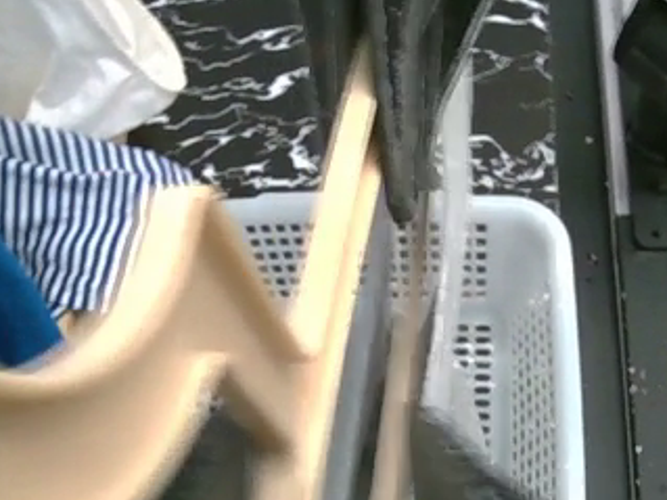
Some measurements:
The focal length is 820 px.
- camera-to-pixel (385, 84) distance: 161 millimetres.
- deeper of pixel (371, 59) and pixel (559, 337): Pixel (559, 337).
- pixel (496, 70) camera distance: 703 millimetres.
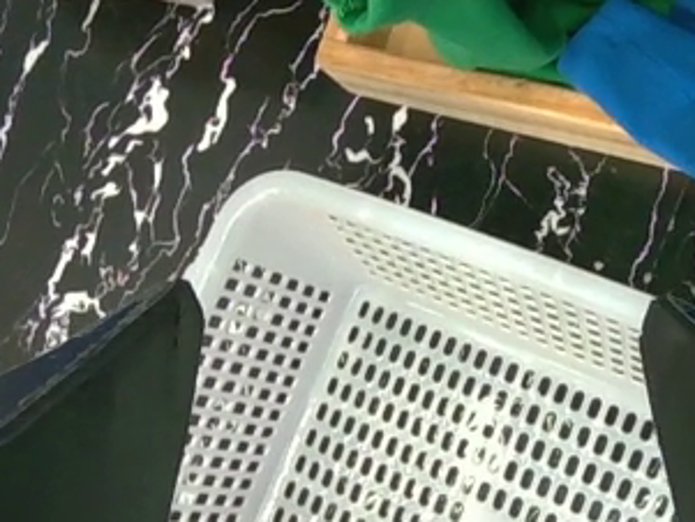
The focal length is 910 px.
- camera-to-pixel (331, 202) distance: 439 millimetres.
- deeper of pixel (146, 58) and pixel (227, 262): Pixel (146, 58).
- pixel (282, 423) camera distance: 527 millimetres.
